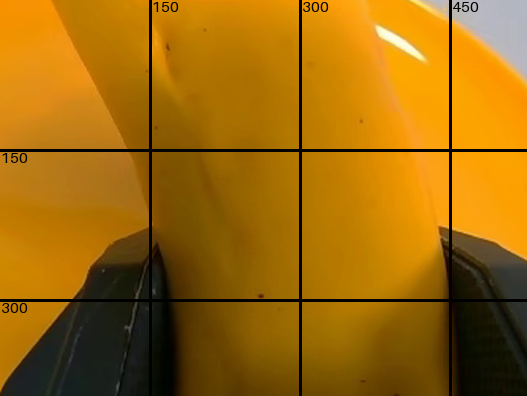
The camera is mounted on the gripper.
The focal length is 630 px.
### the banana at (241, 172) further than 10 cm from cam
No.

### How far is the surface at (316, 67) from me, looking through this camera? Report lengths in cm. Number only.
7.7

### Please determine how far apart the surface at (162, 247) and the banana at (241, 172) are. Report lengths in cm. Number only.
1.5

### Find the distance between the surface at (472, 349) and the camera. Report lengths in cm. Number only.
7.5

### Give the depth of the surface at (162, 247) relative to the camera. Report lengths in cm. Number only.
8.0

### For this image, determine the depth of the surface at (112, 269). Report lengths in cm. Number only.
7.6

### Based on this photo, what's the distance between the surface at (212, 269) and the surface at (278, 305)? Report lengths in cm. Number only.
0.9

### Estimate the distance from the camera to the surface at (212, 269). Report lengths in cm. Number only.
7.4

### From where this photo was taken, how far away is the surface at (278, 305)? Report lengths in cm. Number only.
7.2

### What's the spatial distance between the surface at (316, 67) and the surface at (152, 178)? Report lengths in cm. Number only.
2.5

